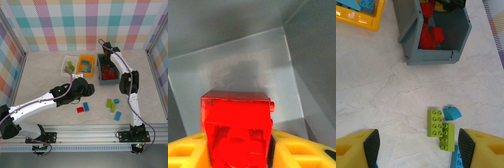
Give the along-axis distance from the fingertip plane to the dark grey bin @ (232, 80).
around 6.5 cm
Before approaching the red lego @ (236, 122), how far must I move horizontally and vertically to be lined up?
left: 0.2 cm, up: 2.4 cm
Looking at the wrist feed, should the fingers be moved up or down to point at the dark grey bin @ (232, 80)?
up
